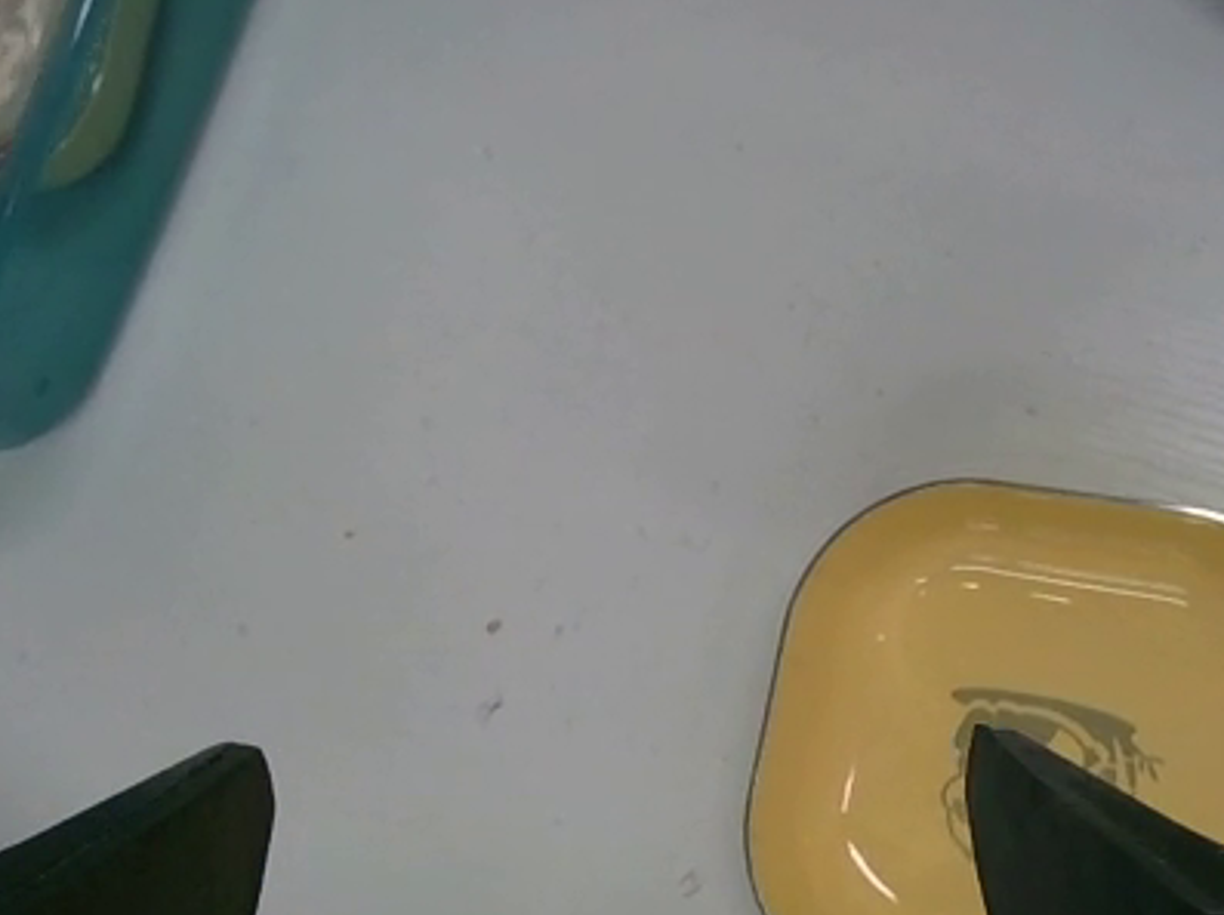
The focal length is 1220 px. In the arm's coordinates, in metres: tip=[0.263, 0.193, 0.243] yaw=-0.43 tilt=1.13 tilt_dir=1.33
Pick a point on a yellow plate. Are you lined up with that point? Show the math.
Yellow plate: pixel (1157, 642)
Spot straight below the gripper: (935, 822)
Offset right in the image ≈ 0.063 m
Offset up in the image ≈ 0.044 m
Image right, in the arm's axes = (cos(yaw), sin(yaw)) = (cos(-0.43), sin(-0.43)) = (0.909, -0.417)
Image up, in the arm's axes = (-sin(yaw), cos(yaw)) = (0.417, 0.909)
Move = offset right * image right + offset up * image up = 0.063 * (0.909, -0.417) + 0.044 * (0.417, 0.909) = (0.076, 0.014) m
Goal = tip + move = (0.263, 0.193) + (0.076, 0.014) = (0.339, 0.207) m
Length of the move = sqrt(0.076^2 + 0.014^2) = 0.077 m
Lined up (within 0.02 m)? 0.077 >= 0.02, so no
